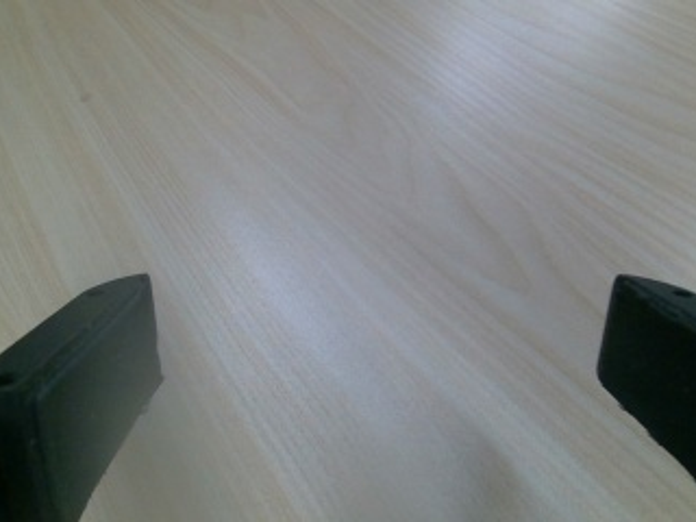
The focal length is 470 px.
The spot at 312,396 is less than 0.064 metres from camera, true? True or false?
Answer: False
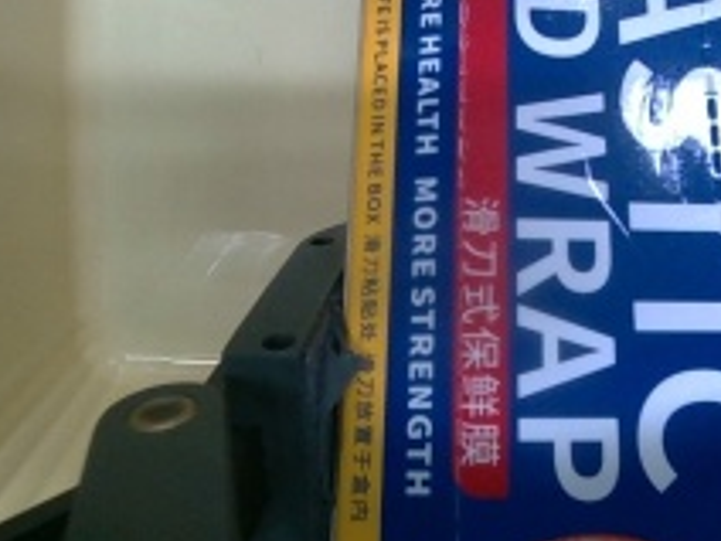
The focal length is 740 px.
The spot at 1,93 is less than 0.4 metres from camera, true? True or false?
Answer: True
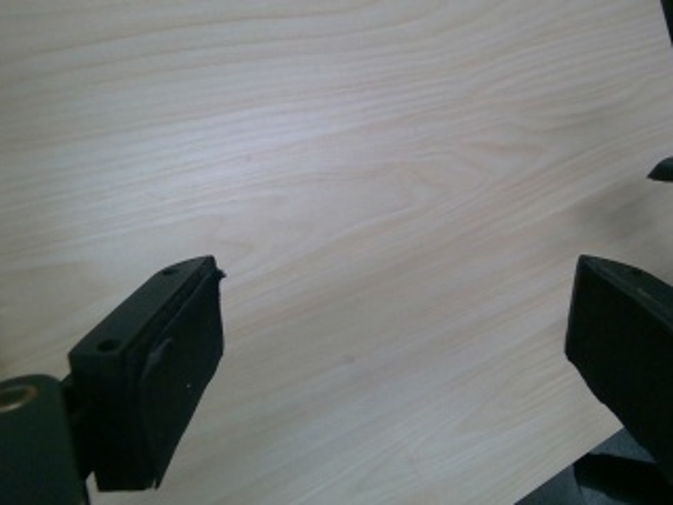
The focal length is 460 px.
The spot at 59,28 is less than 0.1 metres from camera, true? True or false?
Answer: False
